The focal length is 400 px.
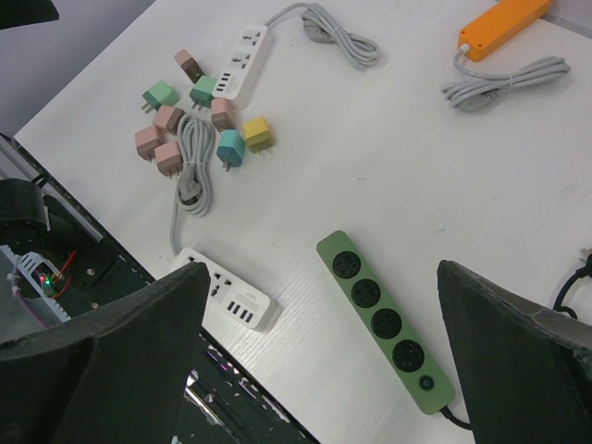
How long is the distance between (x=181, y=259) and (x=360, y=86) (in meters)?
0.39

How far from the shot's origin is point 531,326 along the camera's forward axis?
0.08 meters

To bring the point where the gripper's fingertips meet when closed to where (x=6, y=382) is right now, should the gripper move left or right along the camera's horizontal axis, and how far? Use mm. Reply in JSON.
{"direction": "left", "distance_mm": 50}

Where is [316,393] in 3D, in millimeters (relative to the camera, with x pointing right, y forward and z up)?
(27, 500, -216)

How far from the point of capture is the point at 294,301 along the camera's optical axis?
1.798 feet

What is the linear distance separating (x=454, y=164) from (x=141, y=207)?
0.49 meters

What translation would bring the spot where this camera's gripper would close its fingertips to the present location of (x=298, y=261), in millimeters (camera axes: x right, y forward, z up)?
(-5, 418, -38)

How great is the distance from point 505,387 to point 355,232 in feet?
1.55

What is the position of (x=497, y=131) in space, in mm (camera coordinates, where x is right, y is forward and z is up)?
(292, 559, 131)

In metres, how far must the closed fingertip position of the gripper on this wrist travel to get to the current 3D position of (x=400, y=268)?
0.40

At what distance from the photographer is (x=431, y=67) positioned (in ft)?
2.05

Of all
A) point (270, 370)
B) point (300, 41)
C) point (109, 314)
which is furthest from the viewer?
point (300, 41)

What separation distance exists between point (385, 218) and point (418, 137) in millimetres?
138

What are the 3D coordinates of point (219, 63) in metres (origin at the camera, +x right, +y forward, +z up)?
(-0.136, 0.733, 0.287)

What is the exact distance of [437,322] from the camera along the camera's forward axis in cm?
49.1

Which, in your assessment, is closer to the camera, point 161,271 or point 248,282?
point 248,282

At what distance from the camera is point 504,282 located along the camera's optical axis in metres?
0.49

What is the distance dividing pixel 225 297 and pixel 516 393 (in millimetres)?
484

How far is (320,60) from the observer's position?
2.237 ft

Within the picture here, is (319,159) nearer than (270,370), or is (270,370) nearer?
(270,370)

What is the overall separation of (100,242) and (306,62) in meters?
0.45

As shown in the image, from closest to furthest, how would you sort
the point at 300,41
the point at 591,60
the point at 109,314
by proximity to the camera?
the point at 109,314
the point at 591,60
the point at 300,41

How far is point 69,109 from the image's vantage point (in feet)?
2.56

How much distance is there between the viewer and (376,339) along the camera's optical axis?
47.9cm

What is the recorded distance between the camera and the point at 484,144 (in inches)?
21.93

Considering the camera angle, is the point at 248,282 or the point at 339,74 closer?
the point at 248,282

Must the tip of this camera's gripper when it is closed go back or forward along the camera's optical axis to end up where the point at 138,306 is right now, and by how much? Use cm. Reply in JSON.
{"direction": "back", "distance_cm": 4.8}
